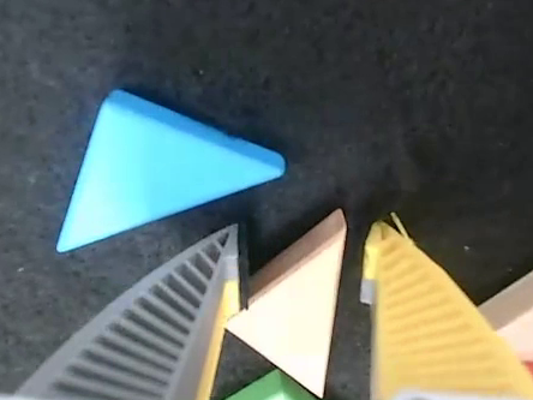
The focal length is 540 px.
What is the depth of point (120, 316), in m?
0.094
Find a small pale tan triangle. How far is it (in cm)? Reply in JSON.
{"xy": [292, 312], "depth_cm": 12.5}
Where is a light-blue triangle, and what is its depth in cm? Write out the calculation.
Location: (147, 171)
Opposite edges: (132, 95), (173, 213)
Apparent size = √((173 - 132)² + (213 - 95)²) = 125 px
True size ≈ 2.6 cm
Depth = focal length × true size / apparent size = 540 × 2.6 / 125 = 11.2 cm
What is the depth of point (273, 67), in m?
0.104
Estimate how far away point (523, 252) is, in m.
0.127
